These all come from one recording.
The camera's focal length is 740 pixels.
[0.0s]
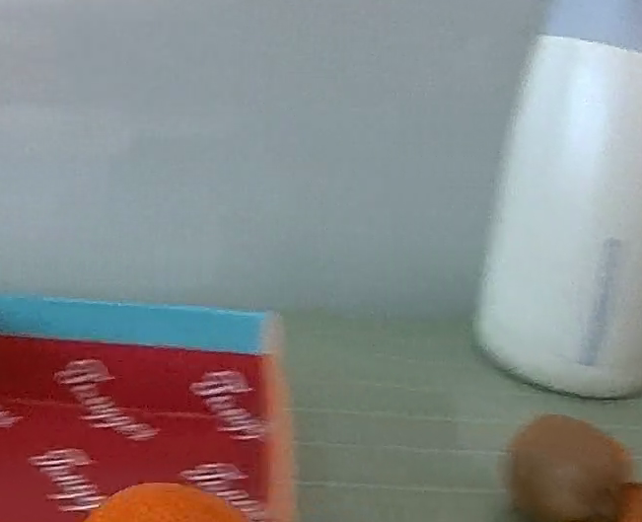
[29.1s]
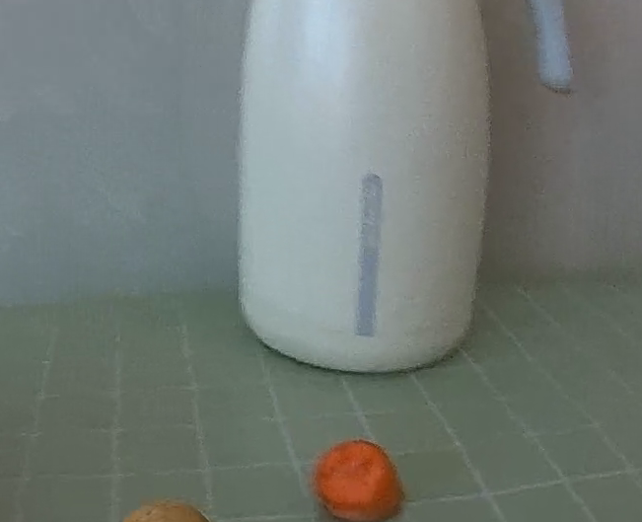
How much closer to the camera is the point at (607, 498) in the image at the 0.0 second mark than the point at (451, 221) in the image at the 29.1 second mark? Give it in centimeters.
7.3 centimeters
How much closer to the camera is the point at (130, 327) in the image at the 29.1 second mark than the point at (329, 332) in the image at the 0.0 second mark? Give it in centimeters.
8.3 centimeters
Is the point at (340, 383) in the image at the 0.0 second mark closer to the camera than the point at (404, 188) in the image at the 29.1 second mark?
No
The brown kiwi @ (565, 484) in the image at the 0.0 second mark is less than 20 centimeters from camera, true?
No
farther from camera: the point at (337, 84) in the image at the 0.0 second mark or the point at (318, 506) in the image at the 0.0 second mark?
The point at (337, 84) in the image at the 0.0 second mark
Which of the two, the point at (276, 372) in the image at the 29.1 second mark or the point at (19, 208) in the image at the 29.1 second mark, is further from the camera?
The point at (19, 208) in the image at the 29.1 second mark
